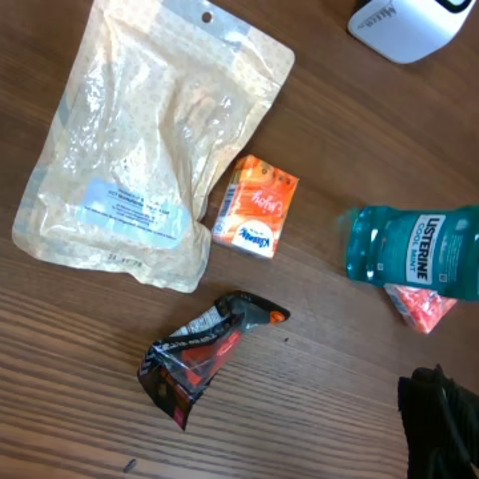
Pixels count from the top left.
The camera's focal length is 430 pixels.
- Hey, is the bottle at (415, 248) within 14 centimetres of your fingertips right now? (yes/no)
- No.
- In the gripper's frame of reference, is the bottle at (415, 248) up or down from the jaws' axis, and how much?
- 9.1 centimetres down.
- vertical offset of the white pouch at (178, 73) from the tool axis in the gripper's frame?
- 4.2 centimetres up.
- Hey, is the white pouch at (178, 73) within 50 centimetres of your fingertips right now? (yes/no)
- Yes.
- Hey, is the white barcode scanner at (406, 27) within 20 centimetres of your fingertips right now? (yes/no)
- No.
